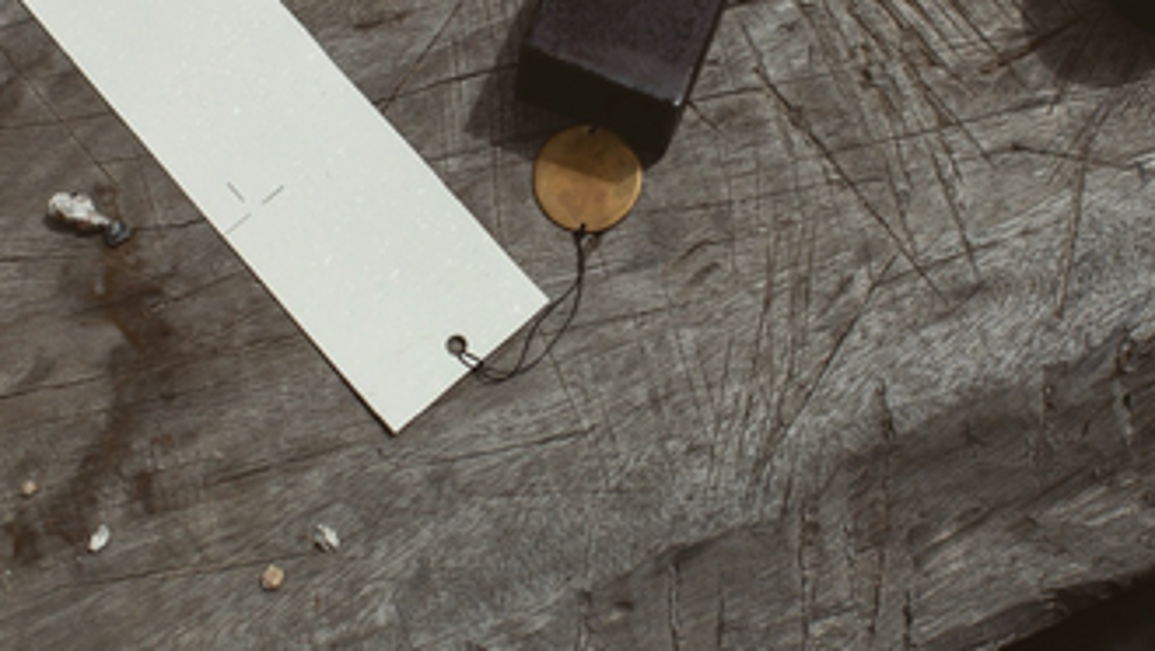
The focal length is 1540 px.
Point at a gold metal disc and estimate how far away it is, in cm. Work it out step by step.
Location: (586, 180)
Endpoints: (537, 155), (635, 201)
Size in pixels = √((635 - 537)² + (201 - 155)²) = 108 px
Actual size ≈ 2.4 cm
Depth = focal length · actual size / size in pixels = 1540 · 2.4 / 108 = 34.2 cm
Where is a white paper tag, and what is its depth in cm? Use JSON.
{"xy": [271, 138], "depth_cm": 34.3}
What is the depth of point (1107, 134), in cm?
34.1
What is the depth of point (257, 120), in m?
0.34
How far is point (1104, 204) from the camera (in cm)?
33.8
